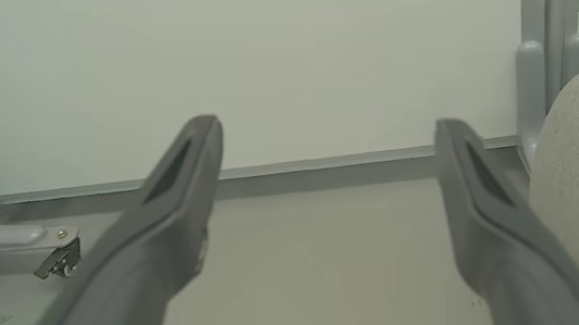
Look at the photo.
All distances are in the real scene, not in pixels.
The distance from point x=266, y=213 to point x=276, y=78 is 23.6 centimetres.
Looking through the camera, point x=22, y=261 is about 89.9 centimetres away.
In this image, the depth of point x=10, y=242 is roughly 86.2 centimetres.
Point x=331, y=270 appears at a camera distance of 76.6 centimetres.
Between point x=402, y=322 and point x=266, y=213, the greater distance from the camera belongs to point x=266, y=213.
Along the camera's viewing axis, point x=317, y=215 is 86.1 centimetres out.
A straight line from point x=22, y=261 to point x=402, y=322 would be 61.1 centimetres long.
The 3D distance between point x=331, y=270 and point x=317, y=215 comes to 11.6 centimetres.
